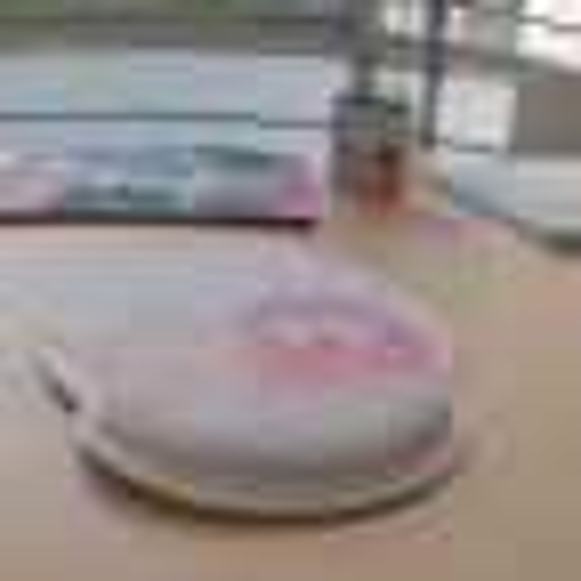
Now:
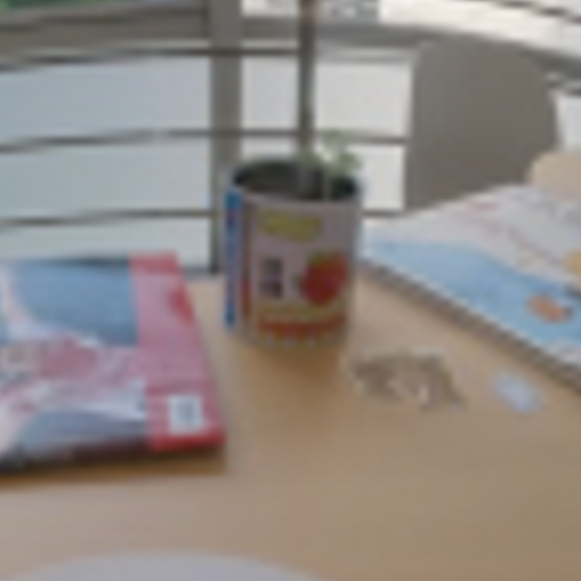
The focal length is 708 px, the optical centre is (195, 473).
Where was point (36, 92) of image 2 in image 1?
[196, 74]
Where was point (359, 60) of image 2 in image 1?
[475, 78]
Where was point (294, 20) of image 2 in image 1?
[425, 39]
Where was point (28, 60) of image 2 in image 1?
[192, 45]
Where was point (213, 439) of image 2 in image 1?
[310, 221]
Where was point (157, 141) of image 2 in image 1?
[300, 128]
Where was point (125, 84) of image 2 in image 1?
[274, 77]
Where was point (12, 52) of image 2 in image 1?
[178, 36]
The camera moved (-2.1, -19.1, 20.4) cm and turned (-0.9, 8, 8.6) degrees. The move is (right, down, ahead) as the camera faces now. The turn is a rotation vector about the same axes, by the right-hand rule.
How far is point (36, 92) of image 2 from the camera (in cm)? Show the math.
Same point in image 1: (196, 74)
Lens distortion: too large to triangulate
Depth by eye: about 151.7 cm
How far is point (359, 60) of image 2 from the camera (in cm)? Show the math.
Same point in image 1: (475, 78)
Lens distortion: too large to triangulate
Depth by eye: about 148.4 cm
